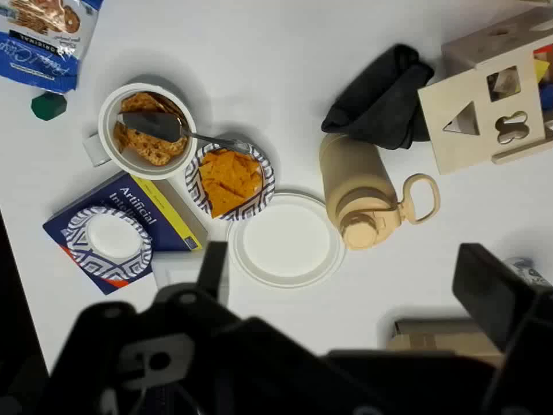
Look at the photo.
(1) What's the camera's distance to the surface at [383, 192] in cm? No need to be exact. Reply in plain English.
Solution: About 51 cm from the camera.
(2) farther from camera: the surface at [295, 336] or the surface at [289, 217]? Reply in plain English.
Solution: The surface at [295, 336] is further.
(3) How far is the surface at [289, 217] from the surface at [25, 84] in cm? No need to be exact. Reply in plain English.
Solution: Looks like 48 cm.
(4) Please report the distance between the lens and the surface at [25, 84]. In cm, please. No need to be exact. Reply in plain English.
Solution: It's 62 cm away.
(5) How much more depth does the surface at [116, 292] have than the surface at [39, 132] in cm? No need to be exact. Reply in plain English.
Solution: 16 cm farther.
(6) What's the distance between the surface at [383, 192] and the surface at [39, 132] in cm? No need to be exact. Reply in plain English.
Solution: About 59 cm apart.
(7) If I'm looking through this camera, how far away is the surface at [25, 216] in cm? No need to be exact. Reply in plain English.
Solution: About 80 cm from the camera.
